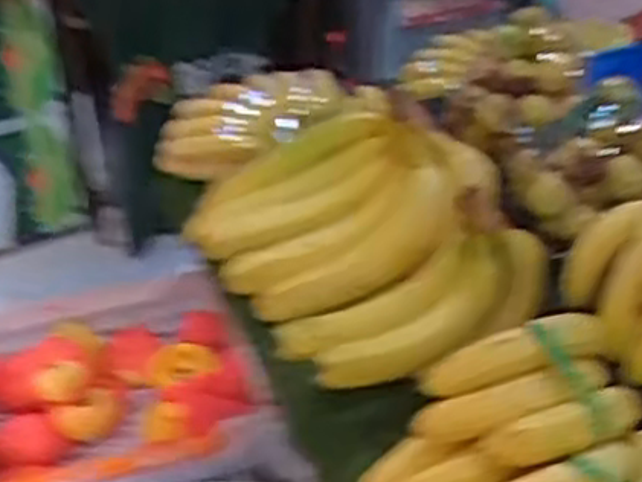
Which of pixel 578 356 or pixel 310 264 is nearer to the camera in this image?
pixel 578 356

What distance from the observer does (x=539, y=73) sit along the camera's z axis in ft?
3.50

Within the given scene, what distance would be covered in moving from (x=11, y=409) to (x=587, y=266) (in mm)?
926

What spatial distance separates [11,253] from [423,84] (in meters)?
1.28

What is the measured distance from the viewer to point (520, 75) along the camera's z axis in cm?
106.3

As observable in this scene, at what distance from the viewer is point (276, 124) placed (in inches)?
48.99

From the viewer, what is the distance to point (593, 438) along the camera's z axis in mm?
798

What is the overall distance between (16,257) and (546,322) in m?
1.66

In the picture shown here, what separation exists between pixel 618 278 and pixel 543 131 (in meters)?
0.18

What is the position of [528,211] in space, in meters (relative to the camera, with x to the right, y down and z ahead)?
(0.190, -0.027, 0.995)

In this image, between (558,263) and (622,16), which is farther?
(622,16)

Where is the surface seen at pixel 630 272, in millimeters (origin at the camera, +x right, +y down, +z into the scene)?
(255, 26, 896)

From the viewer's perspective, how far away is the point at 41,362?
153.3cm

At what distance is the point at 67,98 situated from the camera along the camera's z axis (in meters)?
2.16

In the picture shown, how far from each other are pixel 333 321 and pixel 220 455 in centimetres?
54.1

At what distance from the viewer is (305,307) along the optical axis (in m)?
1.03

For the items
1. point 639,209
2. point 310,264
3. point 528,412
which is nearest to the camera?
point 528,412

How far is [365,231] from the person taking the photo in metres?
1.04

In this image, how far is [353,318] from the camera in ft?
3.12

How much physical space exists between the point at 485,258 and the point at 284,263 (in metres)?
0.20

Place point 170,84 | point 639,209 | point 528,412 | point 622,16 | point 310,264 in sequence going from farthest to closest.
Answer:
point 170,84 > point 622,16 > point 310,264 > point 639,209 > point 528,412

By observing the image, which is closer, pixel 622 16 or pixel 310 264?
pixel 310 264

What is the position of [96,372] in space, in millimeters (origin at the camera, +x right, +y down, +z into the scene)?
(-330, 194, 1575)
